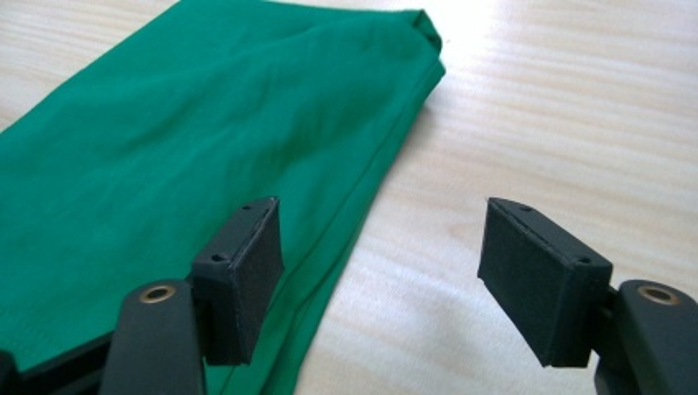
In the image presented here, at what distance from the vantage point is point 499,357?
0.126 meters

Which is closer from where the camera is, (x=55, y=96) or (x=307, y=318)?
(x=307, y=318)

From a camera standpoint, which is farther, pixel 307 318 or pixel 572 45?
pixel 572 45

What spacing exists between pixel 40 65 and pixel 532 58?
0.979ft

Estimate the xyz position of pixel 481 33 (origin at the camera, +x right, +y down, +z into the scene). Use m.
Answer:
(0.078, -0.097, 0.210)

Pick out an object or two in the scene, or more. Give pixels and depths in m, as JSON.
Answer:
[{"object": "green cloth", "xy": [163, 155], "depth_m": 0.175}]

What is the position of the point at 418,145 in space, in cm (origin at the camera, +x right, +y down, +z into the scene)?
(3.4, -2.5, 17.4)

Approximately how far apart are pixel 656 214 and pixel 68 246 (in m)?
0.254

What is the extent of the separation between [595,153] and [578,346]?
0.416 feet

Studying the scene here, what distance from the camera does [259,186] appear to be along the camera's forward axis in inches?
6.47

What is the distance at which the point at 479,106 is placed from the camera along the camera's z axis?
0.183m

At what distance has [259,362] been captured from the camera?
0.420ft

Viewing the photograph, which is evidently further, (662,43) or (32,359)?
(662,43)

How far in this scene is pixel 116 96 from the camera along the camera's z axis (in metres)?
0.194

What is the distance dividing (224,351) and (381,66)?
15.1cm

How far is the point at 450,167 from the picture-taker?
0.546 ft

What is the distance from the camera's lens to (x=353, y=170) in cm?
16.9

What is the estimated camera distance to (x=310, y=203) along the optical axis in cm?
16.1
